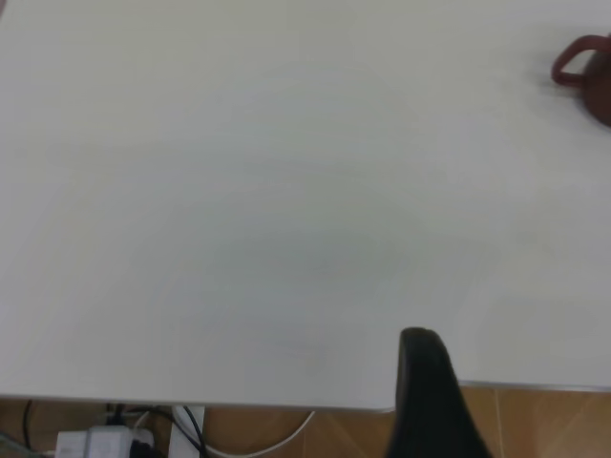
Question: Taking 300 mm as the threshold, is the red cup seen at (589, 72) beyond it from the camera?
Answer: Yes

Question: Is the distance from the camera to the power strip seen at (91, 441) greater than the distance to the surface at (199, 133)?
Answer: Yes

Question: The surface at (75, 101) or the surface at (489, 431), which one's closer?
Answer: surface at (75, 101)

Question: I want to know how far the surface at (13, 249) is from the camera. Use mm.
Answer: 500

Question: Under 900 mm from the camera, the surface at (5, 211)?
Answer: Yes

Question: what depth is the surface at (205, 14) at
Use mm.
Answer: 619

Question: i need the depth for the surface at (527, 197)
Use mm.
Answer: 546

